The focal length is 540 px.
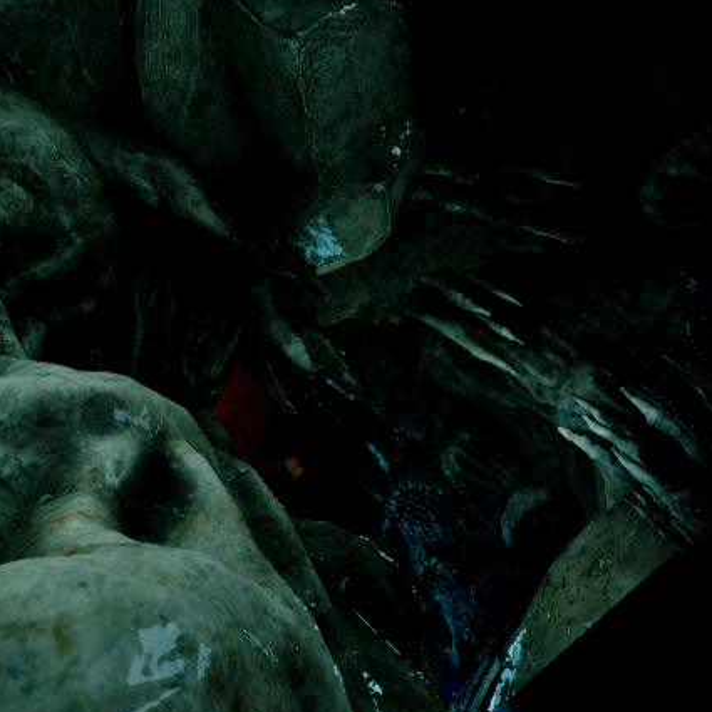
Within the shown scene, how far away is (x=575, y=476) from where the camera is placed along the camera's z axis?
9.59 m

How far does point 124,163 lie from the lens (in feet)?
13.0

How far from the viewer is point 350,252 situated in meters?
6.49

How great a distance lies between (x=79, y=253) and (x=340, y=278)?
17.3ft

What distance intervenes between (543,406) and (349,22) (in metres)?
6.71

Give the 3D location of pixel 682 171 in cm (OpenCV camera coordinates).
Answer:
(380, -218, 690)

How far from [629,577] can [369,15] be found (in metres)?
6.58

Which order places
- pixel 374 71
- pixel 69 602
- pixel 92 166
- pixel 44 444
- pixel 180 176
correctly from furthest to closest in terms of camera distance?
1. pixel 374 71
2. pixel 180 176
3. pixel 92 166
4. pixel 44 444
5. pixel 69 602

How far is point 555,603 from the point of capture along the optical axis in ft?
24.6

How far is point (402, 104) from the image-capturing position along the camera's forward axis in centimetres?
560

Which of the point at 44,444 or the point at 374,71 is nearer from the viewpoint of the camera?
the point at 44,444

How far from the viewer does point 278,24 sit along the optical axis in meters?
4.26

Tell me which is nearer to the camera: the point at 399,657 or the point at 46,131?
the point at 399,657

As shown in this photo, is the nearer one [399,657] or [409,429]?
[399,657]

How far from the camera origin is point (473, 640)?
13.5m

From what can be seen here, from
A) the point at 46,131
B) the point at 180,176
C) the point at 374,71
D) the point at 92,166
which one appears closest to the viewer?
the point at 46,131

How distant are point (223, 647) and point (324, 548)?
2.55m

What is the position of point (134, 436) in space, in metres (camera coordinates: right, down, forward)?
(-0.75, 0.27, 1.73)

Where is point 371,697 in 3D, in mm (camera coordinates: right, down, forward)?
(33, 958, 1513)

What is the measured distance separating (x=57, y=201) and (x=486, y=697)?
28.0 ft

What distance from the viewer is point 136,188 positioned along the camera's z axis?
377 centimetres

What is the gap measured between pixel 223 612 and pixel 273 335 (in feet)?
13.3

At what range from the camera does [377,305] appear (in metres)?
9.16
